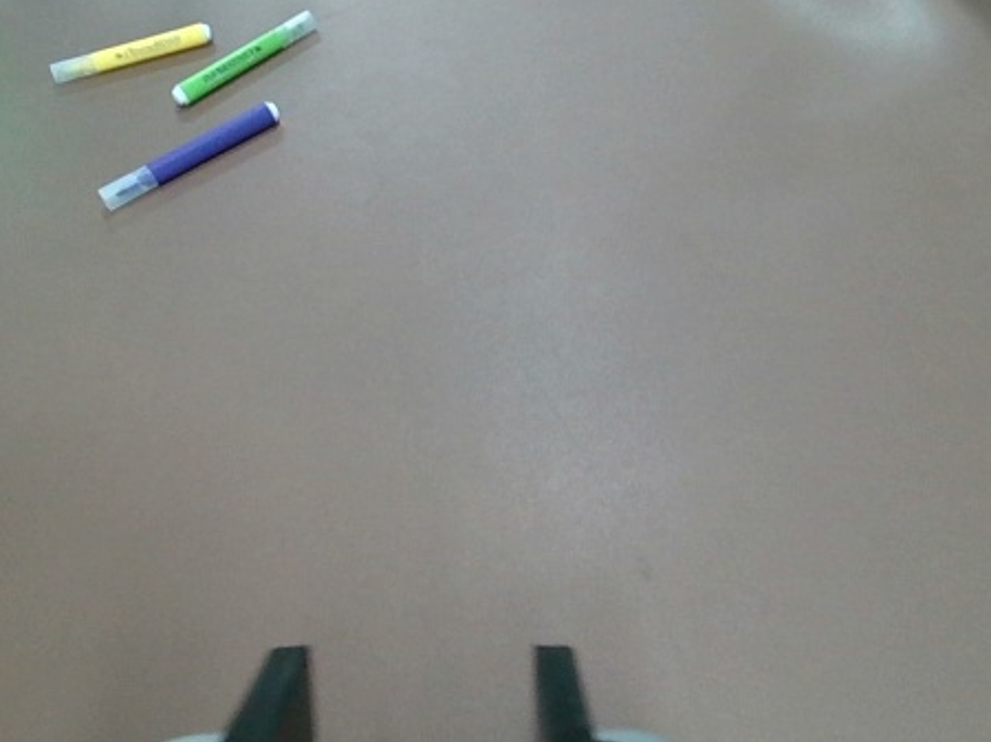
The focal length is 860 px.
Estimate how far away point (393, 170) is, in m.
0.53
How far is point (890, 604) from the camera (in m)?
0.30
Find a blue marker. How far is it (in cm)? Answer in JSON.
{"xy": [263, 115], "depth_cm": 58.0}
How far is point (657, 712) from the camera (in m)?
0.29
